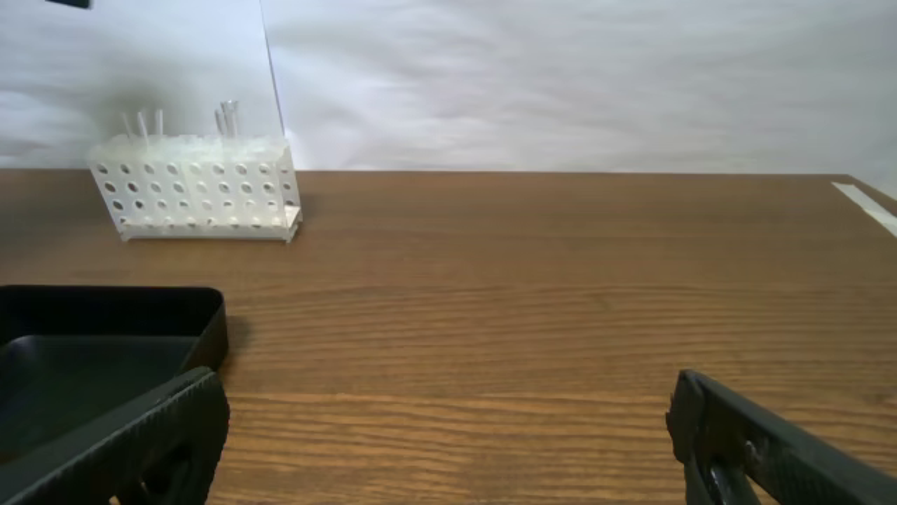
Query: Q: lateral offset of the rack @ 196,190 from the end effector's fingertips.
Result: 25.1 cm to the left, more or less.
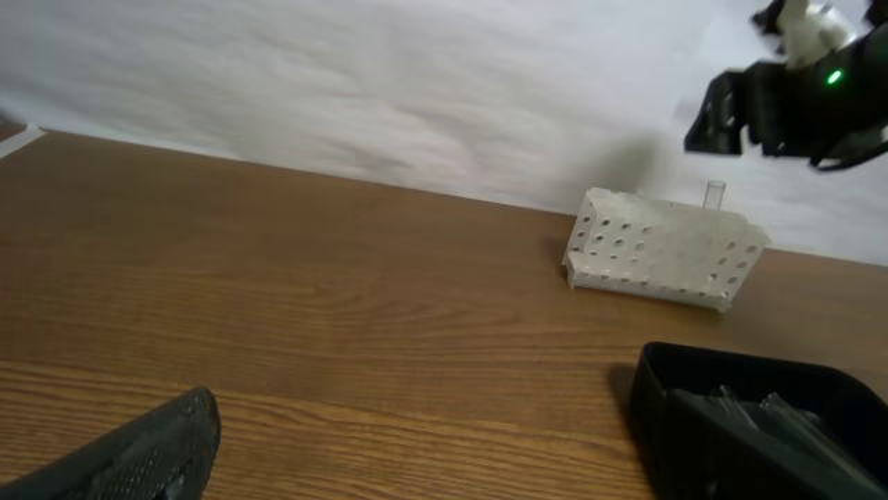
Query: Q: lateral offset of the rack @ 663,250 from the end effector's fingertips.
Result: 21.6 cm to the right, more or less.
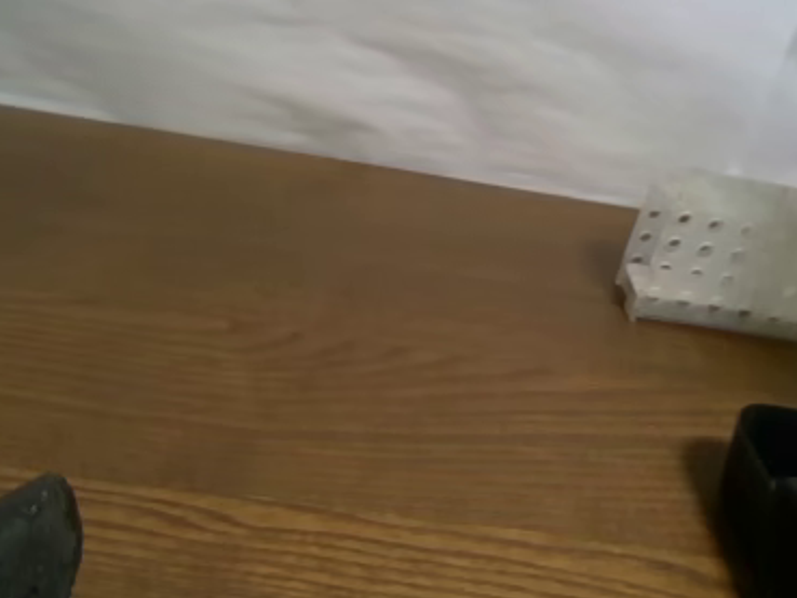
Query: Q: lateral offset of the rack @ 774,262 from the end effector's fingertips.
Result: 21.8 cm to the right, more or less.
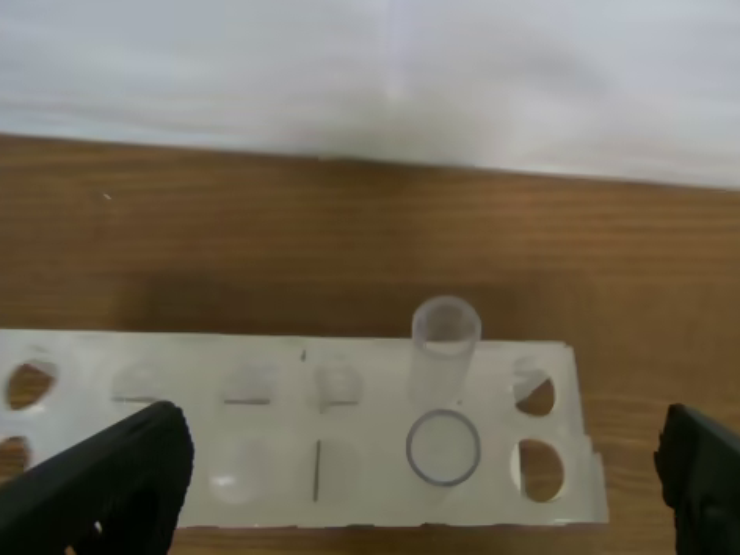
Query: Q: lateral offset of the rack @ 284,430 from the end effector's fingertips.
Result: 4.2 cm to the left, more or less.
